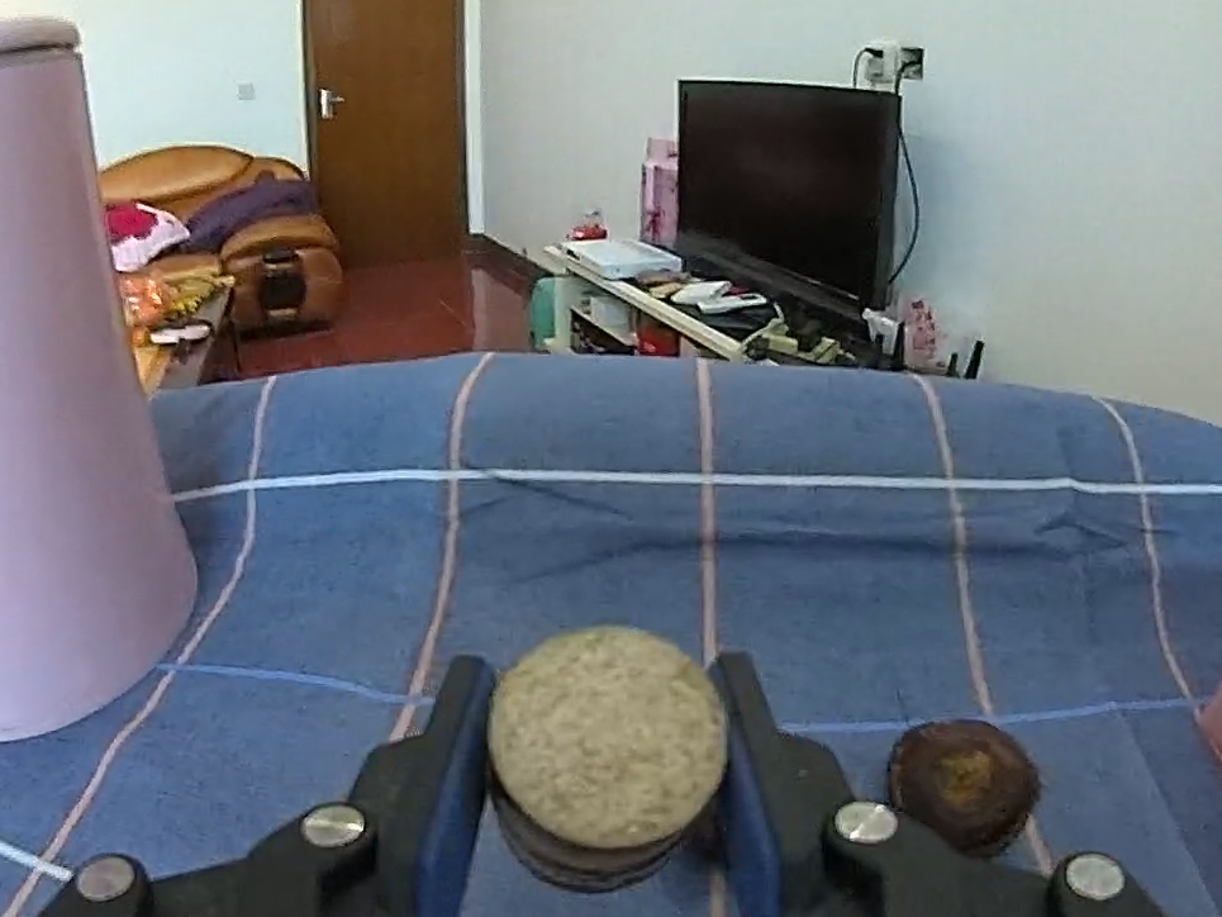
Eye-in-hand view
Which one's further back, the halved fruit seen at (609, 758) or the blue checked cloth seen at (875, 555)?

blue checked cloth

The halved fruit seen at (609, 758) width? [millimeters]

30

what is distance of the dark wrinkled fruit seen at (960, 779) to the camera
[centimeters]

16.9

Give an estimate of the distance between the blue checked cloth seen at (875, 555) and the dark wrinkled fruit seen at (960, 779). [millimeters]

97

